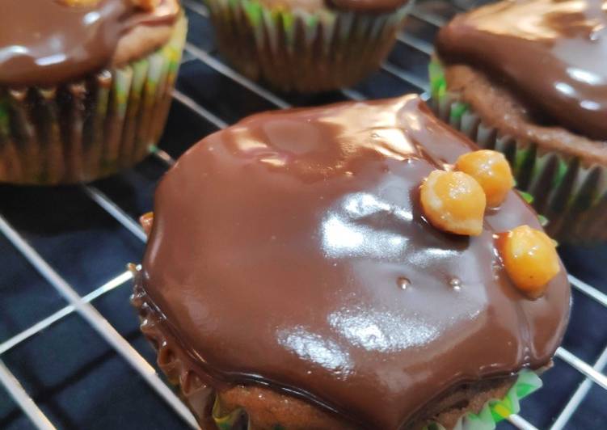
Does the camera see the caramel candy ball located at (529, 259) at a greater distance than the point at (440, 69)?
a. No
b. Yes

a.

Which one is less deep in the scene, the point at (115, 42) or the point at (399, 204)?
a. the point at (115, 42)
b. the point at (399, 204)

b.

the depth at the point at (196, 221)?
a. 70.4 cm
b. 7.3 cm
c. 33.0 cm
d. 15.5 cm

d.

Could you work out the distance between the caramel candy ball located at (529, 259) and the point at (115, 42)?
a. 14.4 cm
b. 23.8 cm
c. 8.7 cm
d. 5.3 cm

c.

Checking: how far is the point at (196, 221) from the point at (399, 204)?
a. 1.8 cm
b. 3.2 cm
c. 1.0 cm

b.

